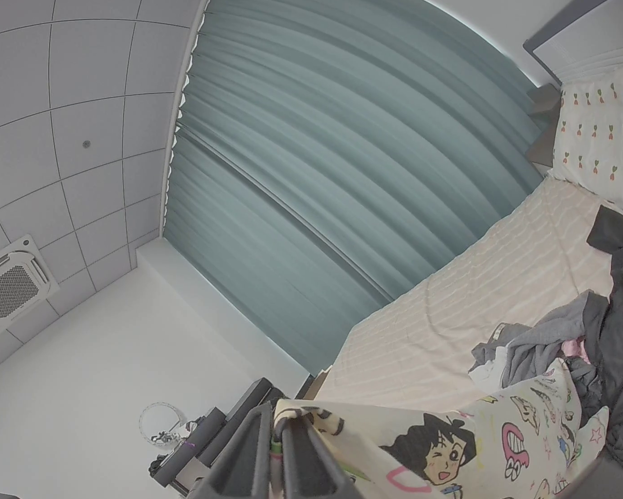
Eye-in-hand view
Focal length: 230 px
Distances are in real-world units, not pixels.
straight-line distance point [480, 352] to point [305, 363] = 8.5ft
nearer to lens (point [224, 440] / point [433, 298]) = point [433, 298]
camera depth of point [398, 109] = 4.2ft
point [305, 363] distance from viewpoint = 9.2ft
